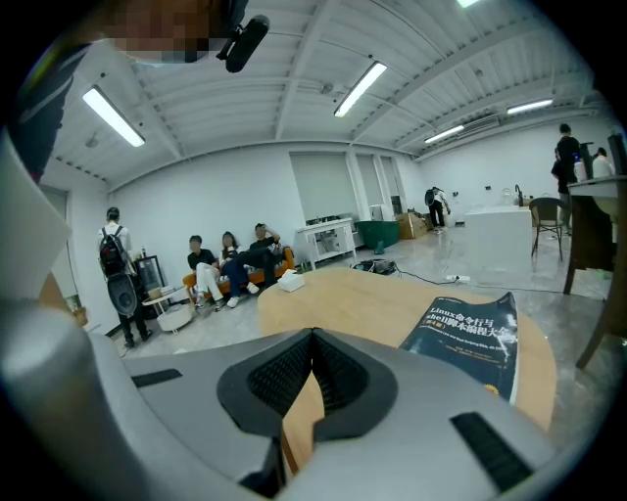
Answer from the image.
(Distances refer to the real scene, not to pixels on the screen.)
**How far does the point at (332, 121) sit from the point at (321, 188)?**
4.8 ft.

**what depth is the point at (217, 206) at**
7.8 ft.

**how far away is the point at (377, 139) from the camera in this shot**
10.7 ft.

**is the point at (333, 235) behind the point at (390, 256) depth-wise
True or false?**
True.

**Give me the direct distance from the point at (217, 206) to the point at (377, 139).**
14.0 ft.

